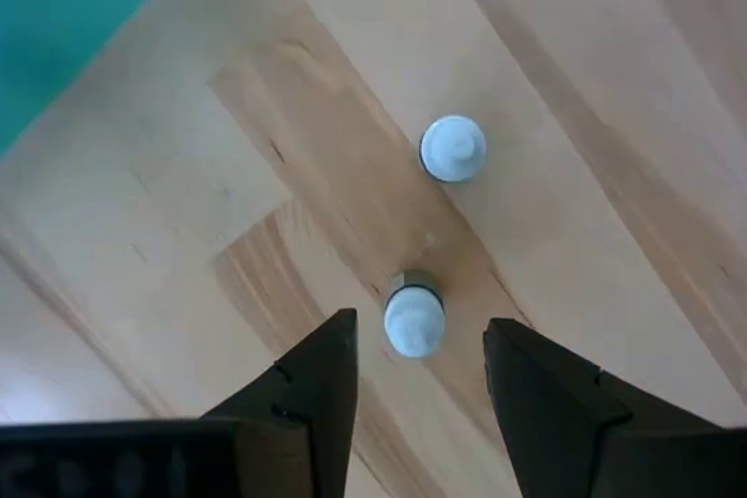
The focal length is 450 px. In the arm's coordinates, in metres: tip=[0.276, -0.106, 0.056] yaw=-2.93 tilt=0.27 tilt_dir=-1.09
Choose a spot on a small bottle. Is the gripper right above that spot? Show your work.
Small bottle: at (454, 140)
Where the gripper would land: (426, 319)
Error right in the image ~ 0.007 m
Error up in the image ~ 0.048 m
Image right, in the arm's axes = (cos(yaw), sin(yaw)) = (cos(-2.93), sin(-2.93)) = (-0.978, -0.210)
Image up, in the arm's axes = (-sin(yaw), cos(yaw)) = (0.210, -0.978)
Move = error right * image right + error up * image up = 0.007 * (-0.978, -0.210) + 0.048 * (0.210, -0.978) = (0.003, -0.048) m
Goal = tip + move = (0.276, -0.106) + (0.003, -0.048) = (0.279, -0.154) m
Distance to move = sqrt(0.003**2 + (-0.048)**2) = 0.048 m
Lined up (within 0.02 m)? 0.048 >= 0.02, so no
